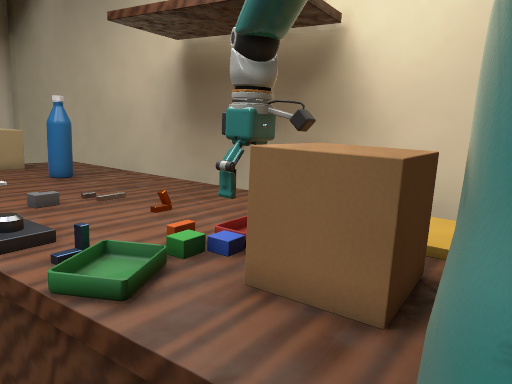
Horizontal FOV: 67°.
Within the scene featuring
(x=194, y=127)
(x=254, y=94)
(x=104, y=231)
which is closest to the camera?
(x=254, y=94)

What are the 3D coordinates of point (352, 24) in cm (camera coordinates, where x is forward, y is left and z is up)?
(103.5, -25.8, 44.7)

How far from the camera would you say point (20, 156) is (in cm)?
140.2

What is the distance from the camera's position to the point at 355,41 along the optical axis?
103.6 cm

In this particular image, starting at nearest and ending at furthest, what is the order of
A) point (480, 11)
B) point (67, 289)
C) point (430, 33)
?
point (67, 289), point (480, 11), point (430, 33)

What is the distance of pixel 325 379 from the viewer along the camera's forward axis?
12.64 inches

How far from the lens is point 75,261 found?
1.626 feet

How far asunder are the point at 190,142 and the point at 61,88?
0.849 m

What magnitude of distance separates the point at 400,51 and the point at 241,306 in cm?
81.6

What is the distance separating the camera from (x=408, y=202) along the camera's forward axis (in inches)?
16.26

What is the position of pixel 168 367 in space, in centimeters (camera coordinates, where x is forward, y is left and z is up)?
(33.9, 7.6, -15.3)

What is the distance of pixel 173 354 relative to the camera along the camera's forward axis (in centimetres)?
34.5

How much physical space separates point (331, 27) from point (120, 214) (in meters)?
0.745

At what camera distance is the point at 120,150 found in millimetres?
1636

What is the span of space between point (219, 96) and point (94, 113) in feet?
2.317

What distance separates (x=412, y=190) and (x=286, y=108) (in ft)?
2.619

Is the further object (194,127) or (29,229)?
(194,127)

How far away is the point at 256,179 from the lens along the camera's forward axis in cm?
46.9

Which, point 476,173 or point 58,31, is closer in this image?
point 476,173

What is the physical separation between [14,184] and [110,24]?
81.4cm

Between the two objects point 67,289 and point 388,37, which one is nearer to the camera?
point 67,289

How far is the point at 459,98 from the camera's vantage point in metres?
0.917

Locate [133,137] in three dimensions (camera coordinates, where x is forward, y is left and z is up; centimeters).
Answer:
(158.0, 49.9, 22.2)
